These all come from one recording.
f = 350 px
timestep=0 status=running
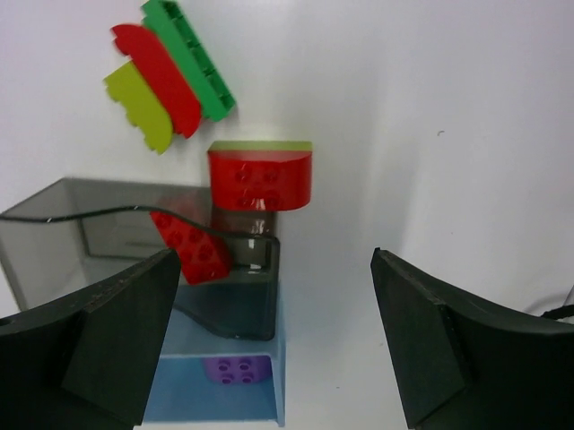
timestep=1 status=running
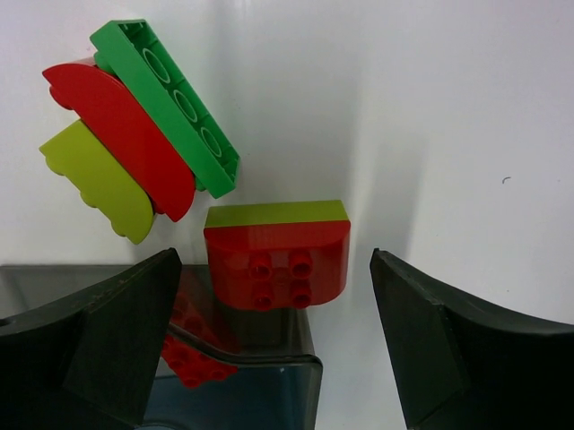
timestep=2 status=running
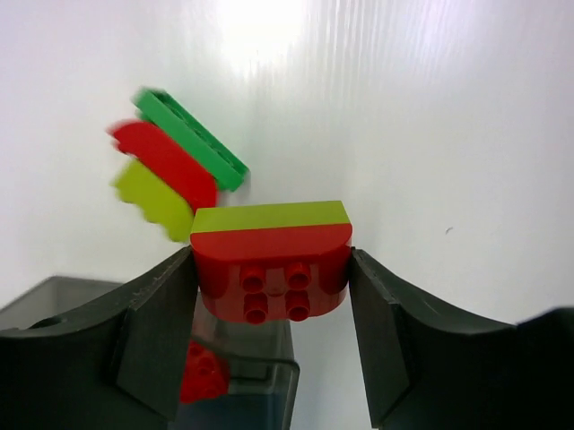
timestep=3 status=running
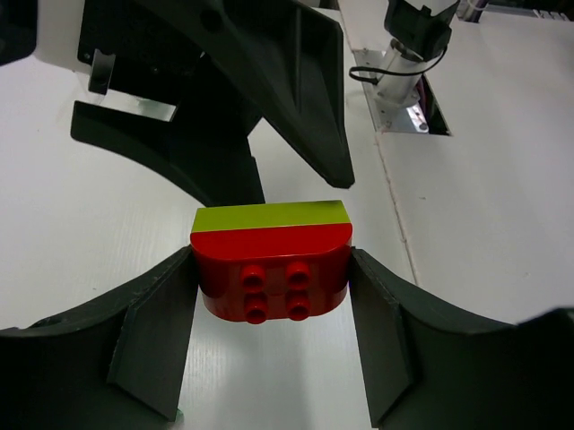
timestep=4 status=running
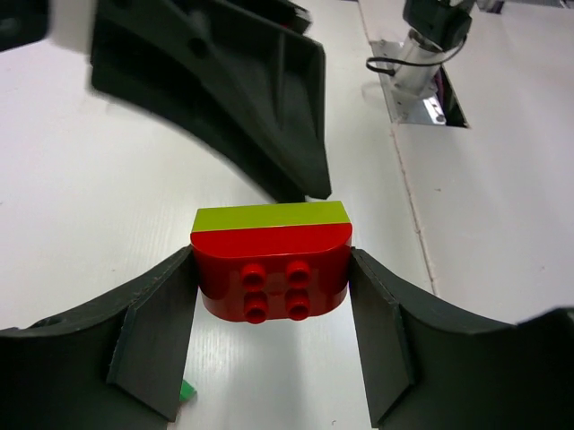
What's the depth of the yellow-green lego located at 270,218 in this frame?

14.3 cm

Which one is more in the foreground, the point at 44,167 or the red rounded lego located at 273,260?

The red rounded lego located at 273,260

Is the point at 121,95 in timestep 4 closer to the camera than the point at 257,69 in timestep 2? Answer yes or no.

Yes

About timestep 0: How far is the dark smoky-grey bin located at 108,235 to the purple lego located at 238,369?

14.4 cm

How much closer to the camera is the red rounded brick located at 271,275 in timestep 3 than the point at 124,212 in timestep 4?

27.7 cm

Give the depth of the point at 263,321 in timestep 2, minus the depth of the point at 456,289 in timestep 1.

3.4 cm

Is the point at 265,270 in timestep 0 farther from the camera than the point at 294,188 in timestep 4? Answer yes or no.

Yes

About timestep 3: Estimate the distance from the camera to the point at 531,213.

50.1 cm

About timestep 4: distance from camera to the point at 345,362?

35.4 cm

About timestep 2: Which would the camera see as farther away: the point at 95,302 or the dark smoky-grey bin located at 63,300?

The dark smoky-grey bin located at 63,300

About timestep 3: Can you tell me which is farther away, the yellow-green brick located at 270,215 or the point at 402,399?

The yellow-green brick located at 270,215

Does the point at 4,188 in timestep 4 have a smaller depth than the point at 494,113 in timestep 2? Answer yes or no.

No

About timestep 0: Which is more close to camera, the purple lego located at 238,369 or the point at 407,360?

The point at 407,360

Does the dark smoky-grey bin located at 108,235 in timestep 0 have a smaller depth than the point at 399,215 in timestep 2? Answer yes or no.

No

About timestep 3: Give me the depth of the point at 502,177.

53.0 cm

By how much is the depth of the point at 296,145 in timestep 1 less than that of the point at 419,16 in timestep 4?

31.7 cm

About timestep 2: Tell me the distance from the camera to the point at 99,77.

20.0 cm

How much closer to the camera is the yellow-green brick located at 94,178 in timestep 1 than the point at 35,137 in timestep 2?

8.3 cm

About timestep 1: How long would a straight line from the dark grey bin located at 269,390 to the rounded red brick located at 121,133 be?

16.2 cm

